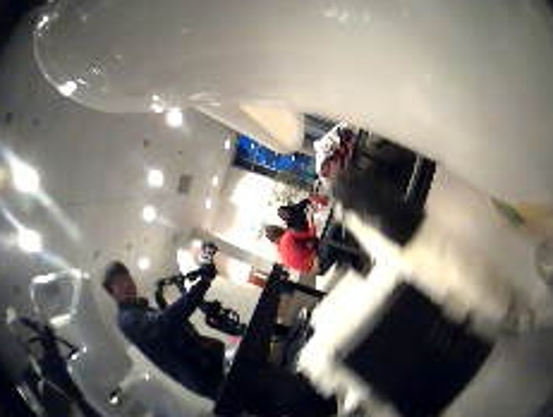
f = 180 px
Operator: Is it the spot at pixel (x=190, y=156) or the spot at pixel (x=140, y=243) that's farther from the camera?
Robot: The spot at pixel (x=190, y=156)
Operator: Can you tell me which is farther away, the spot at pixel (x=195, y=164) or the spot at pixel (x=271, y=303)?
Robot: The spot at pixel (x=195, y=164)
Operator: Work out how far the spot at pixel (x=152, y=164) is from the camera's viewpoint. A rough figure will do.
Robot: Around 3.4 meters
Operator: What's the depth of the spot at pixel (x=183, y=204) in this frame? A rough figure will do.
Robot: Around 4.8 meters
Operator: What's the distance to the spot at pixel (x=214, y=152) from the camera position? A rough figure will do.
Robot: Around 5.3 meters
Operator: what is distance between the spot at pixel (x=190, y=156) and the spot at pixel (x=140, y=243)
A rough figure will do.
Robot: Around 2.5 meters
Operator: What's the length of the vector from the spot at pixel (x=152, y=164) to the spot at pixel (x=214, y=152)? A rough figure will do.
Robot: Around 2.2 meters
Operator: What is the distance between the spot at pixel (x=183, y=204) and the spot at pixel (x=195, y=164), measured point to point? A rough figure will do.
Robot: Around 1.2 meters
